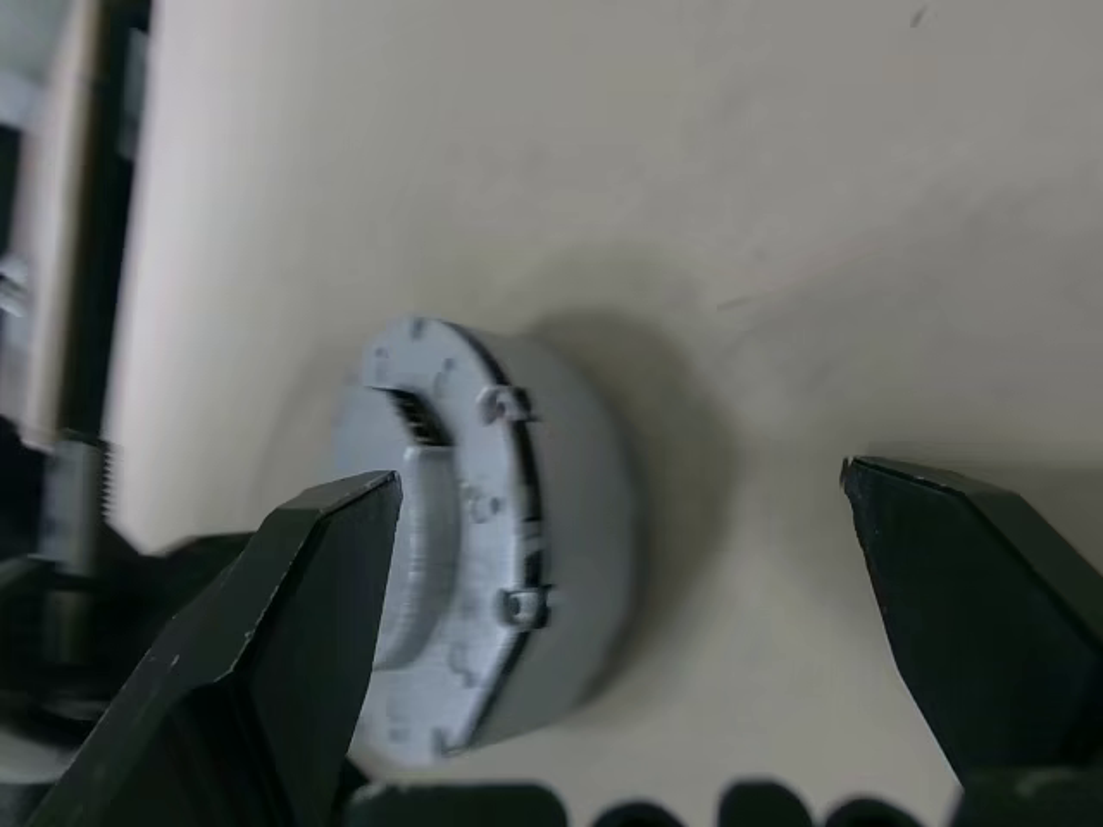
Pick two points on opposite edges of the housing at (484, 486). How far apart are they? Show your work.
Real size ≈ 7.3 cm
Edge pixels: (472, 331), (506, 738)
Apparent size = √((506 − 472)² + (738 − 331)²) = 408 px
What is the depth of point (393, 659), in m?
0.122
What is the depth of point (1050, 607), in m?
0.063
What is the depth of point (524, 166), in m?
0.162
